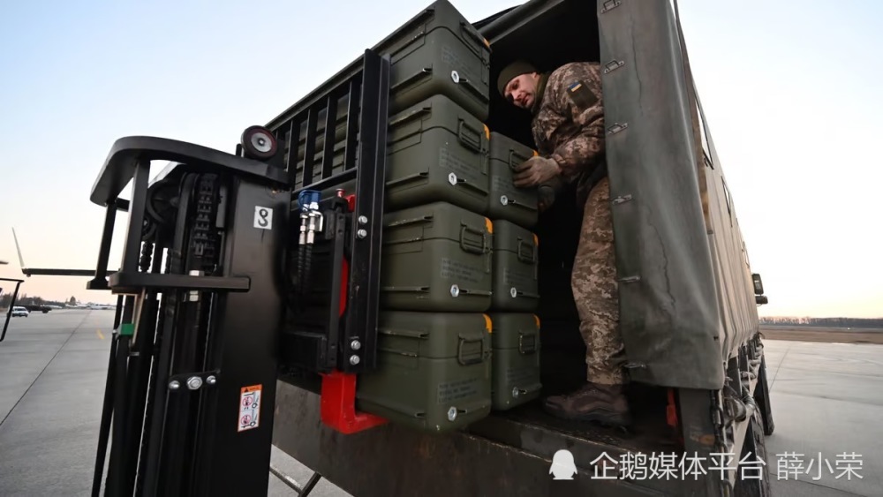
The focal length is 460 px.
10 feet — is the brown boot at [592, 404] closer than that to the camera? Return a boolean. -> True
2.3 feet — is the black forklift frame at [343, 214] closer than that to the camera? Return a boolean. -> False
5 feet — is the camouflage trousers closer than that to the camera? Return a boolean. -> False
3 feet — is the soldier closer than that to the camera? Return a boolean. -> False
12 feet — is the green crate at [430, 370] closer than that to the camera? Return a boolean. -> True
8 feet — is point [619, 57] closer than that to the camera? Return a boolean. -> True
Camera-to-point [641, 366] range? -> 5 feet.
